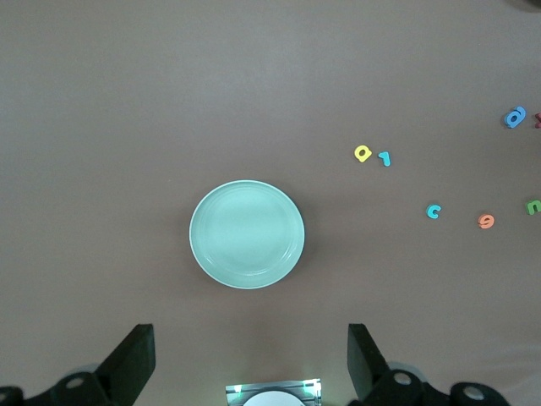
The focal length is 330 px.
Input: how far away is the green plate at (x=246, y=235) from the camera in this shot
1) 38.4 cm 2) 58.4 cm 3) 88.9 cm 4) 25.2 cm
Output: 2
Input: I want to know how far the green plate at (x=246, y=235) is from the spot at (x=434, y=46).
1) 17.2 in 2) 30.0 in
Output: 1
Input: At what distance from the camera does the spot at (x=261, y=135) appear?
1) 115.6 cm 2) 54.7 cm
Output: 2
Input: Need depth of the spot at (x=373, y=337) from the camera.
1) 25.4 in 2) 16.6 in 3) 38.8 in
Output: 1
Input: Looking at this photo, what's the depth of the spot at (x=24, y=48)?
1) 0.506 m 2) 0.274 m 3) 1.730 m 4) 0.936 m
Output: 1
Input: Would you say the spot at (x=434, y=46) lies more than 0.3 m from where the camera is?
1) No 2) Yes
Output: 2
